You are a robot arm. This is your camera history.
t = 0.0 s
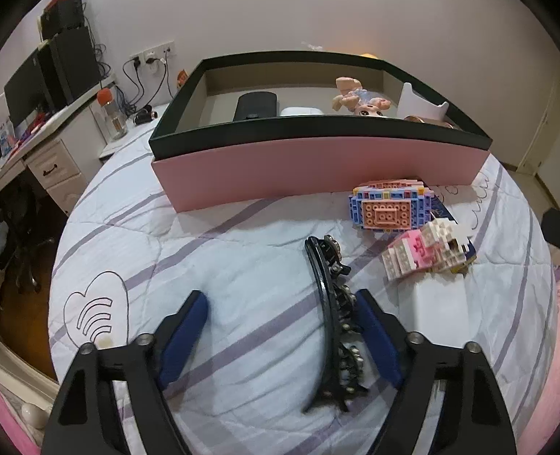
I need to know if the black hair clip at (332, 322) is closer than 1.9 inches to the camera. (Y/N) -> N.
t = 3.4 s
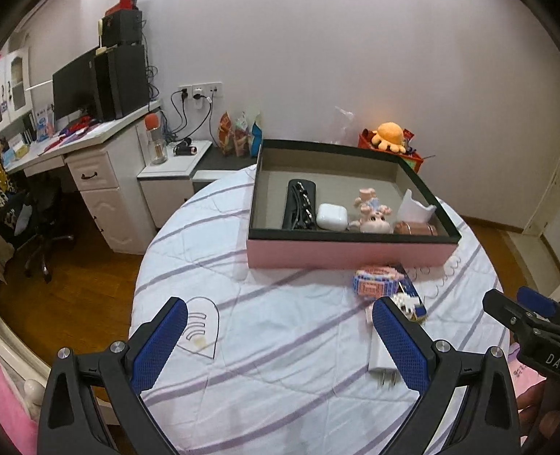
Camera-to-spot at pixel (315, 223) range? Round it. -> 12 inches.
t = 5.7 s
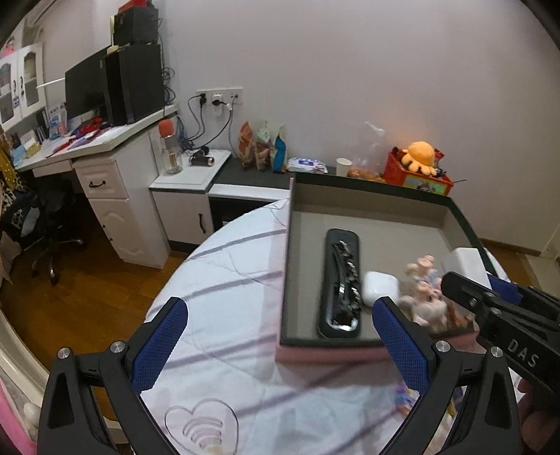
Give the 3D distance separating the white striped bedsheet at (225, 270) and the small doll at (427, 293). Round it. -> 9 inches.
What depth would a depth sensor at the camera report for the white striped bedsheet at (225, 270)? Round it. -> 10 inches.
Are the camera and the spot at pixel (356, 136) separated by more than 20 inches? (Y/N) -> Y.
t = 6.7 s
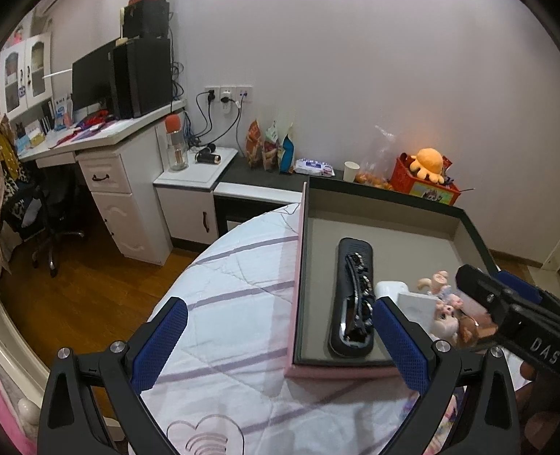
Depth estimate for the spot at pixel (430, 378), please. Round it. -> 2 inches.
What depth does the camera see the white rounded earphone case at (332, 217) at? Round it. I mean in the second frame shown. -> 11 inches.
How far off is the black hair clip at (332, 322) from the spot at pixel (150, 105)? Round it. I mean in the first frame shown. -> 50 inches.
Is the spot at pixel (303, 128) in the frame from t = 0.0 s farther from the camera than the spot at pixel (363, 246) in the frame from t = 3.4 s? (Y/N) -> N.
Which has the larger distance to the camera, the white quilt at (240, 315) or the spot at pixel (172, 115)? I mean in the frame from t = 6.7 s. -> The spot at pixel (172, 115).
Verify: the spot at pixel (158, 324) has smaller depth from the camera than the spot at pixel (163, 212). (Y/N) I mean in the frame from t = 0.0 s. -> Y.
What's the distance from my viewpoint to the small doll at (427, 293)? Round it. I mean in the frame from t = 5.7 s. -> 7 inches.
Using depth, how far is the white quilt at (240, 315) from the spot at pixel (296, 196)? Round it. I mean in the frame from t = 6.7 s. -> 29 inches.
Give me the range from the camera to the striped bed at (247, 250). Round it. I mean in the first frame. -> 5 inches.
